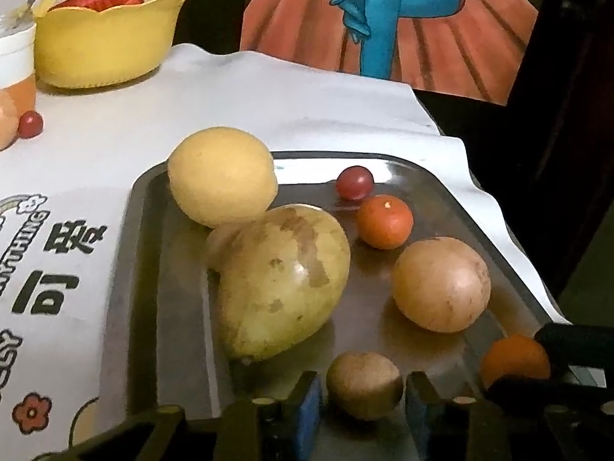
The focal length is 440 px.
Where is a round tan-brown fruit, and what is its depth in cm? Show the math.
Pixel: (440, 277)
Edges: (392, 284), (490, 284)
Size in the image = 490 - 392 = 98 px
Physical size ≈ 4.6 cm
Depth = focal length · physical size / size in the image = 440 · 4.6 / 98 = 20.7 cm
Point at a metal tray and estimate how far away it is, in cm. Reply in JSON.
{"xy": [162, 350], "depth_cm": 17.4}
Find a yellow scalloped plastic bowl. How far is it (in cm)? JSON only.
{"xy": [83, 49], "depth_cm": 32.6}
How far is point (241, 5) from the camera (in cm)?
68.4
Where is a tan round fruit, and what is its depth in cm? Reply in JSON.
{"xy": [222, 175], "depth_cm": 21.7}
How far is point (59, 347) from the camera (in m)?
0.160
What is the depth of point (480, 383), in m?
0.193
